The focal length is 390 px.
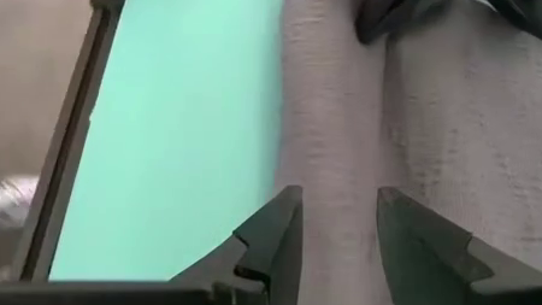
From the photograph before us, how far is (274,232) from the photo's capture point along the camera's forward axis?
0.08 meters

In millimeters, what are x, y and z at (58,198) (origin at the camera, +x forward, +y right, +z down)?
(227, -118, 25)

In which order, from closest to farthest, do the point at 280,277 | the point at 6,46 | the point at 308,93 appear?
the point at 280,277, the point at 308,93, the point at 6,46

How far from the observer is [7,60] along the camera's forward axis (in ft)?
3.97

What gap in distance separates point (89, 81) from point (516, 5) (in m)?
0.28

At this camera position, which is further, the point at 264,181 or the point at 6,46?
the point at 6,46

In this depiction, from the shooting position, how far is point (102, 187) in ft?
0.75

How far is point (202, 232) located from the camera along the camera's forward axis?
0.716 feet

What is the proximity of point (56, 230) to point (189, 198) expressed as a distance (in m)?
0.07

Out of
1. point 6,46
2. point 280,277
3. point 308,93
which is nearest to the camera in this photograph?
point 280,277

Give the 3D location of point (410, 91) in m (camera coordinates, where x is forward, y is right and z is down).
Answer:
(0.237, 0.087, -0.038)

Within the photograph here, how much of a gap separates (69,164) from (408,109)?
0.668 feet

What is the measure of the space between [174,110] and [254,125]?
0.05 meters

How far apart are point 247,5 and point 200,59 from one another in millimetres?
56

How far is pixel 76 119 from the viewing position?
0.807ft

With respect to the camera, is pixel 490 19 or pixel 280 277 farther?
pixel 490 19

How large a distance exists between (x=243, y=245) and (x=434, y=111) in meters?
0.19

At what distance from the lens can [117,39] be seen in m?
0.27

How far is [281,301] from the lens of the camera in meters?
0.07

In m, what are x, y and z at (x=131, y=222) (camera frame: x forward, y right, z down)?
(0.221, -0.075, 0.038)

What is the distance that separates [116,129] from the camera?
0.796 feet

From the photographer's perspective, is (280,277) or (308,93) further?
(308,93)

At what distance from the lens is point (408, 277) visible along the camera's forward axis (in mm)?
80
